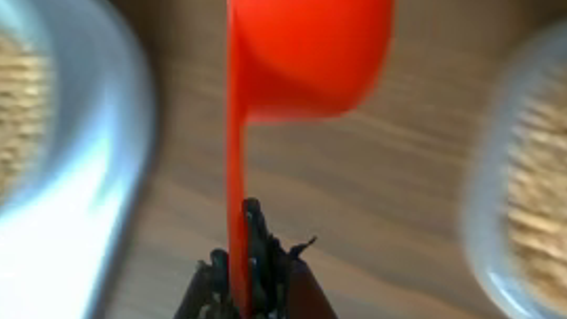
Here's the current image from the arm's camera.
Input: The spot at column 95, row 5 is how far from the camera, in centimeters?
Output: 30.5
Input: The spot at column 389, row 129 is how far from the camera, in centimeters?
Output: 31.4
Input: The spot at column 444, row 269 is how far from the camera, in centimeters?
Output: 30.7
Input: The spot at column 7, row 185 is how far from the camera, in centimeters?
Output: 27.7
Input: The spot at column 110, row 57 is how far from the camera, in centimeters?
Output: 28.9
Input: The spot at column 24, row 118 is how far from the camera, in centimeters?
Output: 27.8
